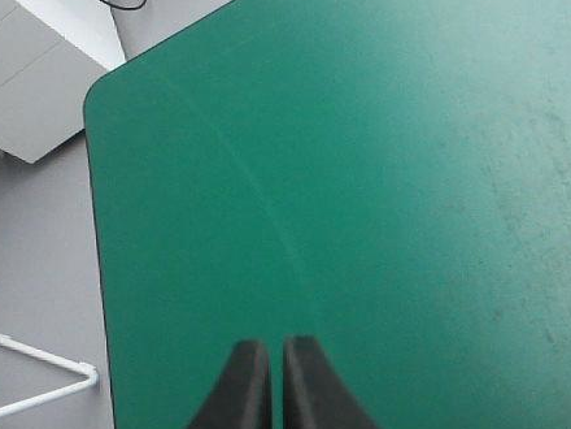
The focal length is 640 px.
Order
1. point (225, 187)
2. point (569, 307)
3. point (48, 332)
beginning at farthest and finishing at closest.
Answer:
point (48, 332)
point (225, 187)
point (569, 307)

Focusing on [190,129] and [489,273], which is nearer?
[489,273]

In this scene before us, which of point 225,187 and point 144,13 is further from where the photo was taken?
point 144,13

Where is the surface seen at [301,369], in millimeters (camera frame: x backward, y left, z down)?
(-102, -3, 25)

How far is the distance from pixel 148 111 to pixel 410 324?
1.086 feet

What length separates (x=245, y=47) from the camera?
58.6 centimetres

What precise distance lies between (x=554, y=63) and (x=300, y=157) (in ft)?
0.643

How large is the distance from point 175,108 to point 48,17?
3.868 feet

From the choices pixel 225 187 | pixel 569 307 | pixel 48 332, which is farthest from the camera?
pixel 48 332

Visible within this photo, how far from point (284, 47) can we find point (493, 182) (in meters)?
0.225

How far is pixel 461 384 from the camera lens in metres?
0.417

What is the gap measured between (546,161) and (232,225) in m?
0.243

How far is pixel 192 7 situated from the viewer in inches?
74.98

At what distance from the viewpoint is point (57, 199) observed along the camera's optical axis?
187.5 cm

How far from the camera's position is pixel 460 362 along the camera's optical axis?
421mm

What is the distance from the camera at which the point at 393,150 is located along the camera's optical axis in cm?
48.7

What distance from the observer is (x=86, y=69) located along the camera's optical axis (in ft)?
5.676

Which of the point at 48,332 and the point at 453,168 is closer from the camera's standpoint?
the point at 453,168

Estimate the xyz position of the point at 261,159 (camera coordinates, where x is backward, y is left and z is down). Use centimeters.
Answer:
(-54.1, 2.0, -4.7)

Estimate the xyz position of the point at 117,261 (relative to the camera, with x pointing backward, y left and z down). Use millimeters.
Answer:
(-577, 152, 43)

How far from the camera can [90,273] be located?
1721 millimetres

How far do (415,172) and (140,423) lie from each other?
0.294 meters

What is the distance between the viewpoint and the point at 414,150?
480 mm
